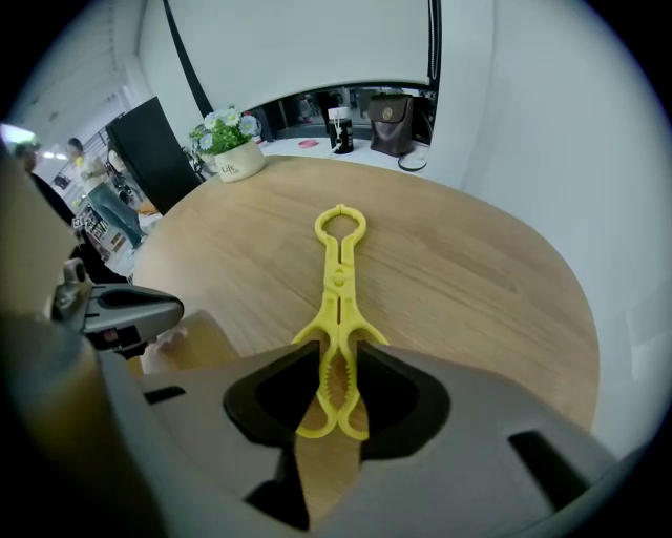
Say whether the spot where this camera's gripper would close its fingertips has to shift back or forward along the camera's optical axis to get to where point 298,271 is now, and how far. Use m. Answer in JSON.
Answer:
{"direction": "forward", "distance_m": 0.054}

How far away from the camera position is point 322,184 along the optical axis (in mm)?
257

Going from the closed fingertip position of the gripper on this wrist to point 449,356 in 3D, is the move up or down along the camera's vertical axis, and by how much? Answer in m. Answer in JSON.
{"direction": "down", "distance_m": 0.020}

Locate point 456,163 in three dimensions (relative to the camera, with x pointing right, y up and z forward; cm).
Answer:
(26.4, 22.3, 26.6)

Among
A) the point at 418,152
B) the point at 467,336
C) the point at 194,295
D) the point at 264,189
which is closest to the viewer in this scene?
the point at 467,336

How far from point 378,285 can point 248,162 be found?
399 millimetres

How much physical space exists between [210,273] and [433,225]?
291 millimetres

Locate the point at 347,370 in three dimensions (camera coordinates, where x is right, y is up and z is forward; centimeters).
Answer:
(0.8, -8.2, 11.0)

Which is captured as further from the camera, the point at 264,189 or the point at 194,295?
the point at 264,189

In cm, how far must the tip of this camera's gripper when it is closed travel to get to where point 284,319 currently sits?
4.8

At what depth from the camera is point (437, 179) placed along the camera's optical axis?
322 millimetres

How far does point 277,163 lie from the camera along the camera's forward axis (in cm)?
35.8

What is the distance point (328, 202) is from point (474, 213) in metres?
0.219

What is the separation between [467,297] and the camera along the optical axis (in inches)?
4.83

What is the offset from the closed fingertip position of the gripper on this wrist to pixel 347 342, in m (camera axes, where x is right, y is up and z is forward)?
(0.015, -0.005, 0.004)

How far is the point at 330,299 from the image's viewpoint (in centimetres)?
12.7

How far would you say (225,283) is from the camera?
0.164 meters

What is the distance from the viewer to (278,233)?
198mm

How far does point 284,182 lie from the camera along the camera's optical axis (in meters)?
0.283

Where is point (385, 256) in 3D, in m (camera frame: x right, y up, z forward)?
(0.050, 0.008, 0.158)

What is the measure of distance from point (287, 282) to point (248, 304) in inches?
1.81

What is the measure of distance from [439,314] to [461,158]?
1.156ft

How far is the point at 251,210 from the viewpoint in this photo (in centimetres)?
24.0

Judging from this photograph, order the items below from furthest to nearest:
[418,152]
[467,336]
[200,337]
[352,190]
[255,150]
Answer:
[418,152], [255,150], [352,190], [200,337], [467,336]

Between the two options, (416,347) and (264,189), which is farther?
(264,189)

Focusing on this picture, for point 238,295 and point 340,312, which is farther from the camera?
point 238,295

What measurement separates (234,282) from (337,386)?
0.493ft
